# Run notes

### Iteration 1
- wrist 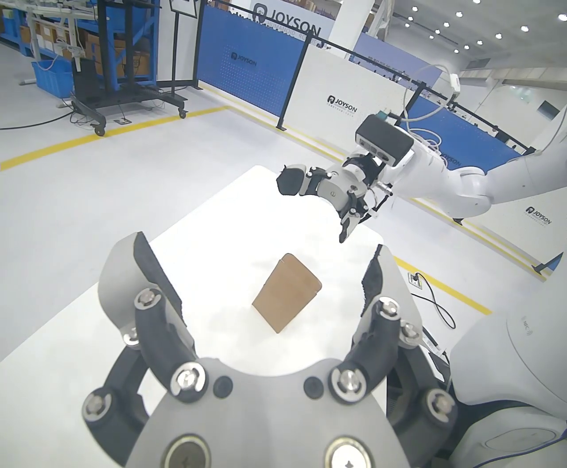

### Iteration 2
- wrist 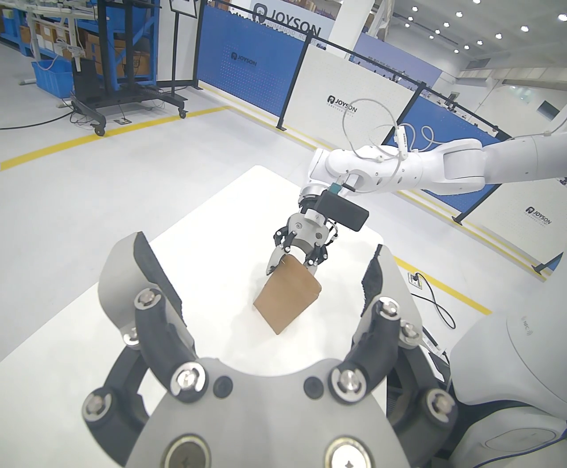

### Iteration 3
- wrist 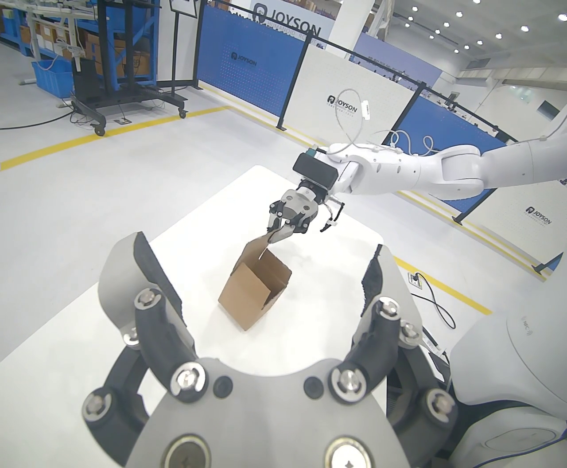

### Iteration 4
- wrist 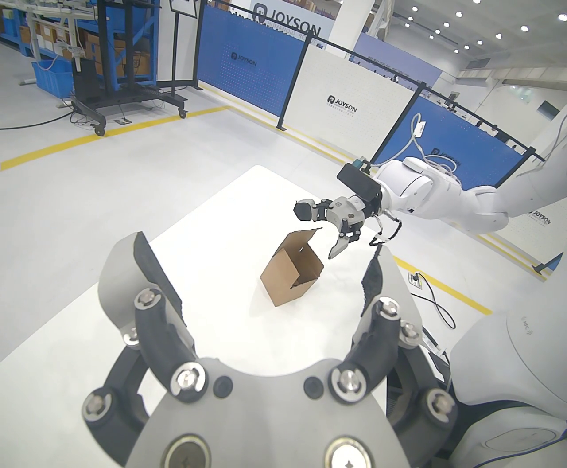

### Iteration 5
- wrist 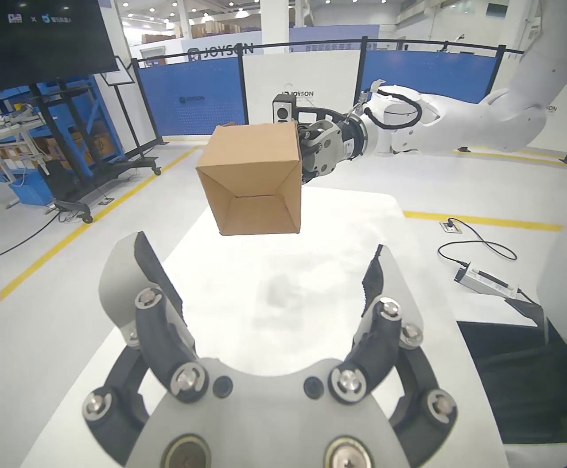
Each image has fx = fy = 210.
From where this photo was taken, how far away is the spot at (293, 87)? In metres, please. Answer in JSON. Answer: {"estimate_m": 2.56}
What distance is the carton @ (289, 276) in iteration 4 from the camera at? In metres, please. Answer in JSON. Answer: {"estimate_m": 0.42}
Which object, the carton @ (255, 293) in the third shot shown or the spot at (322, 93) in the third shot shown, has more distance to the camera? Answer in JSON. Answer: {"estimate": "spot at (322, 93) in the third shot shown"}
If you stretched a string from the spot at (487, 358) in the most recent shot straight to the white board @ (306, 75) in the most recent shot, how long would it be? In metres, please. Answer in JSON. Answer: {"estimate_m": 2.98}
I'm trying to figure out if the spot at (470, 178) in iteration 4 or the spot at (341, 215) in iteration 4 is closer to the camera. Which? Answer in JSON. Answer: {"estimate": "spot at (341, 215) in iteration 4"}
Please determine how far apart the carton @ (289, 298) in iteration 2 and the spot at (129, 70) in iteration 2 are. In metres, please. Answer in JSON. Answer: {"estimate_m": 2.77}
